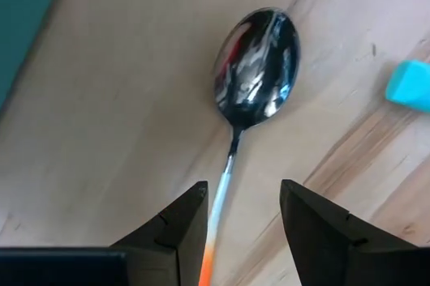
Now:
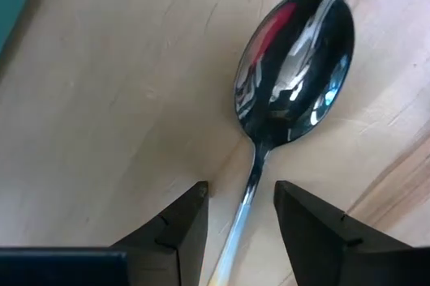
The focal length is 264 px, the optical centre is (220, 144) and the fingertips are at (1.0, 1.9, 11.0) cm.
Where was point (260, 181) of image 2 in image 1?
[237, 155]
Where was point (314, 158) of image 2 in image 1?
[279, 135]
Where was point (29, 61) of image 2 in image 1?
[49, 62]
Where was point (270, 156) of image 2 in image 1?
[244, 135]
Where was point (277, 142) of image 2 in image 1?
[249, 124]
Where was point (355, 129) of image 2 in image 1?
[311, 111]
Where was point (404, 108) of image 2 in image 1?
[349, 94]
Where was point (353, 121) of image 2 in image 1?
[308, 106]
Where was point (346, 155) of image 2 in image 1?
[304, 133]
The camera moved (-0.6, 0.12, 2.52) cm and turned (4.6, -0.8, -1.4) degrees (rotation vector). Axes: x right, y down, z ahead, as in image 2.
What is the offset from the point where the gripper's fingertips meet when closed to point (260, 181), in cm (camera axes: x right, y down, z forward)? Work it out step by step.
Match in image 1: (237, 155)
Lens distortion: small
Without the rotation = (237, 155) rotated by (-4.6, 0.8, 1.4) degrees = (240, 177)
Shift in x = 240 − 260 = -20 px
Pixels from centre = 240 − 220 = 20 px
Depth = (focal length × move right − pixels from centre × move ahead) / shift = (264 × (-0.6) − 20 × 2.52) / (-20) = (-158.4 − 50.4) / (-20) = -208.8 / (-20) = 10.4 cm
Right of the camera = (x − centre x) × depth / focal length = (260 − 220) × 10.4 / 264 = 1.6 cm
Down from the camera = (y − centre y) × depth / focal length = (181 − 144) × 10.4 / 264 = 1.5 cm
Offset = (right, down, depth) − fingertips = (1.6, 1.5, 10.4) − (1.0, 1.9, 11.0) = (0.6, -0.4, -0.6) cm
Between the fingers? yes
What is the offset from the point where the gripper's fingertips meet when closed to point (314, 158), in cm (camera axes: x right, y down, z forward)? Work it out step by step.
Match in image 1: (279, 135)
Lens distortion: small
Without the rotation = (279, 135) rotated by (-4.6, 0.8, 1.4) degrees = (283, 158)
Shift in x = 283 − 314 = -31 px
Pixels from centre = 283 − 220 = 63 px
Depth = (focal length × move right − pixels from centre × move ahead) / shift = (264 × (-0.6) − 63 × 2.52) / (-31) = (-158.4 − 158.76) / (-31) = -317.16 / (-31) = 10.2 cm
Right of the camera = (x − centre x) × depth / focal length = (314 − 220) × 10.2 / 264 = 3.6 cm
Down from the camera = (y − centre y) × depth / focal length = (158 − 144) × 10.2 / 264 = 0.5 cm
Offset = (right, down, depth) − fingertips = (3.6, 0.5, 10.2) − (1.0, 1.9, 11.0) = (2.6, -1.4, -0.8) cm
Between the fingers? maybe
